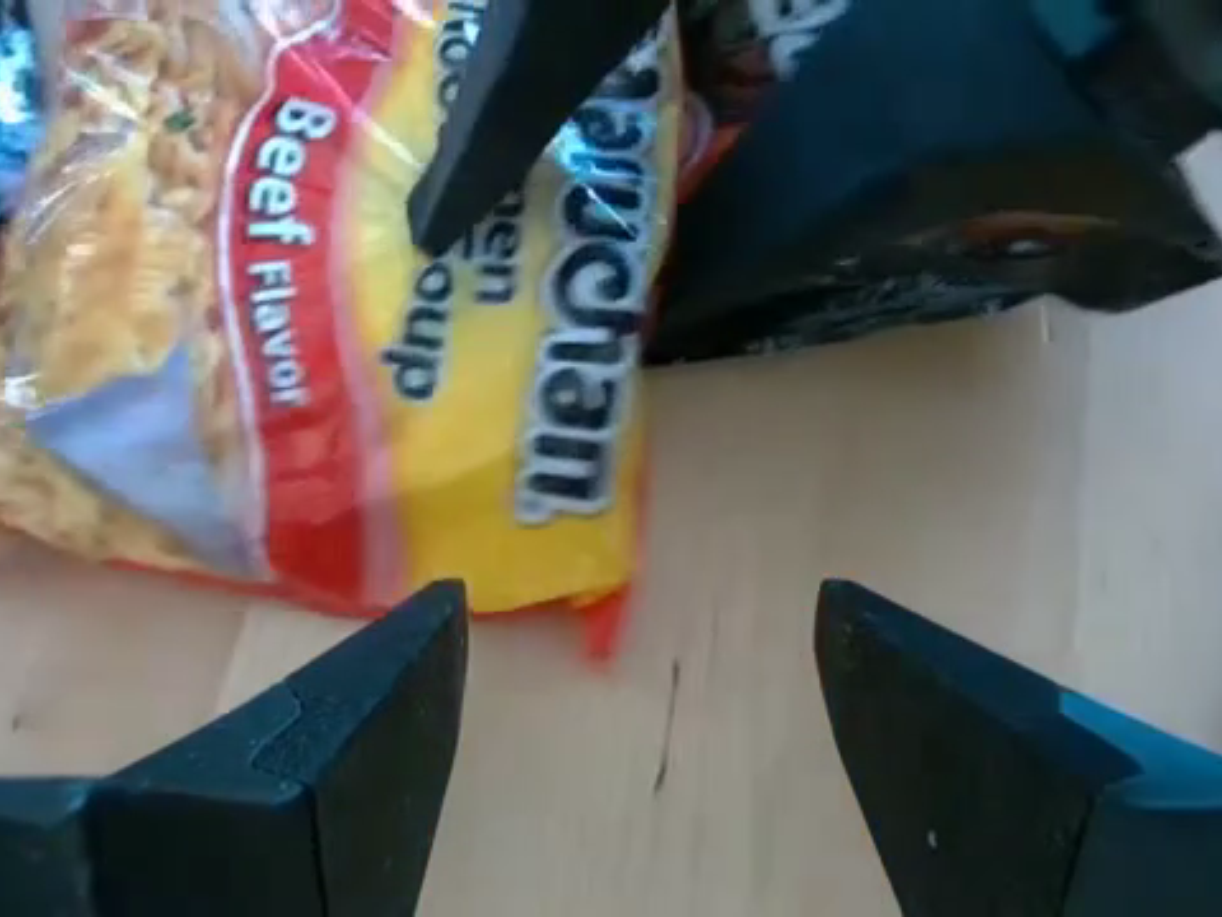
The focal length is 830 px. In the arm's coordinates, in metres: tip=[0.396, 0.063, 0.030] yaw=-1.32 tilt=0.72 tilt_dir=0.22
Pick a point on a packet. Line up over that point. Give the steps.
Packet: at (291, 408)
Where the gripper would land: (615, 650)
Error right in the image ≈ -0.052 m
Error up in the image ≈ 0.032 m
Image right, in the arm's axes = (cos(yaw), sin(yaw)) = (cos(-1.32), sin(-1.32)) = (0.248, -0.969)
Image up, in the arm's axes = (-sin(yaw), cos(yaw)) = (0.969, 0.248)
Move = error right · image right + error up · image up = -0.052 · (0.248, -0.969) + 0.032 · (0.969, 0.248) = (0.018, 0.058) m
New position = tip + move = (0.396, 0.063) + (0.018, 0.058) = (0.414, 0.121) m
Distance to move = √(0.018² + 0.058²) = 0.061 m
Lined up already (within 0.02 m)? 0.061 ≥ 0.02, so no
